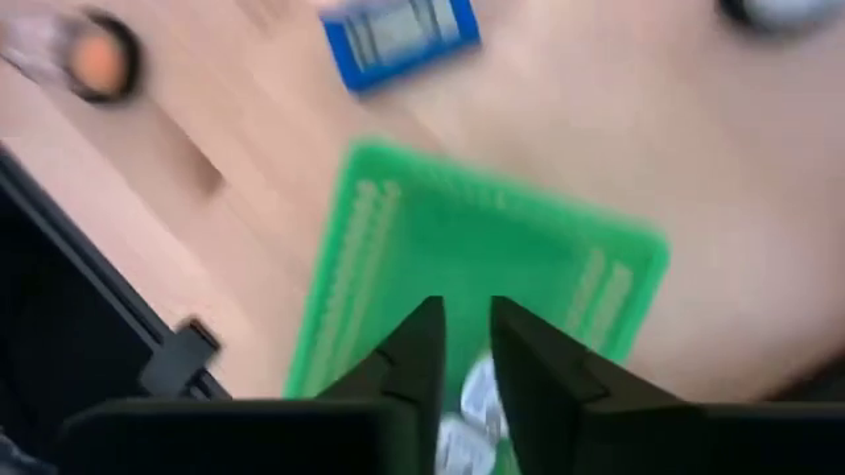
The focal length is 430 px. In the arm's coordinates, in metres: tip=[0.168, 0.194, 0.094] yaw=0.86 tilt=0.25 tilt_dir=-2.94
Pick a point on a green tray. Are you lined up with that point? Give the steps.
Green tray: pixel (444, 231)
Spot straight below the gripper: (488, 237)
Error right in the image ≈ -0.021 m
Error up in the image ≈ 0.002 m
Image right, in the arm's axes = (cos(yaw), sin(yaw)) = (cos(0.86), sin(0.86)) = (0.652, 0.758)
Image up, in the arm's axes = (-sin(yaw), cos(yaw)) = (-0.758, 0.652)
Move = error right × image right + error up × image up = -0.021 × (0.652, 0.758) + 0.002 × (-0.758, 0.652) = (-0.015, -0.015) m
New position = tip + move = (0.168, 0.194) + (-0.015, -0.015) = (0.153, 0.179) m
Length of the move = √((-0.015)² + (-0.015)²) = 0.021 m
Lined up (within 0.02 m)? 0.021 ≥ 0.02, so no
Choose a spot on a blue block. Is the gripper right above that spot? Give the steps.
Blue block: pixel (391, 34)
Spot straight below the gripper: (488, 237)
Error right in the image ≈ -0.043 m
Error up in the image ≈ 0.088 m
Image right, in the arm's axes = (cos(yaw), sin(yaw)) = (cos(0.86), sin(0.86)) = (0.652, 0.758)
Image up, in the arm's axes = (-sin(yaw), cos(yaw)) = (-0.758, 0.652)
Move = error right × image right + error up × image up = -0.043 × (0.652, 0.758) + 0.088 × (-0.758, 0.652) = (-0.095, 0.025) m
New position = tip + move = (0.168, 0.194) + (-0.095, 0.025) = (0.073, 0.219) m
Length of the move = √((-0.095)² + 0.025²) = 0.098 m
Lined up (within 0.02 m)? 0.098 ≥ 0.02, so no
